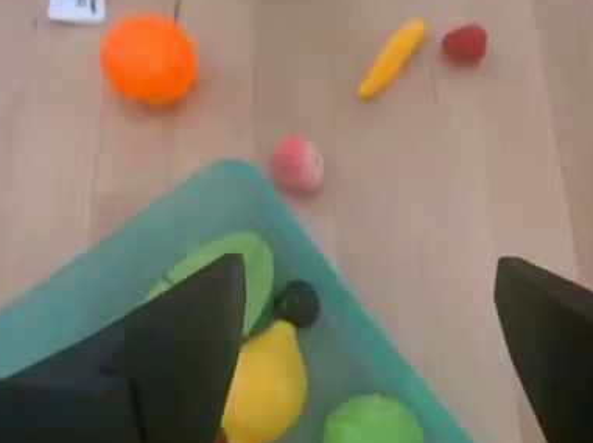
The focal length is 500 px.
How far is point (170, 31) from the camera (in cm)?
28.4
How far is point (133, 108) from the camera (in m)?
0.302
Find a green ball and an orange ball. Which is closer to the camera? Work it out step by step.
Green ball: pixel (374, 434), depth: about 22.3 cm
Orange ball: pixel (145, 53), depth: about 27.7 cm
Compare the depths: 22.3 < 27.7
Closer to the camera: green ball
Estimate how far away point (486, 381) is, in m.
0.266
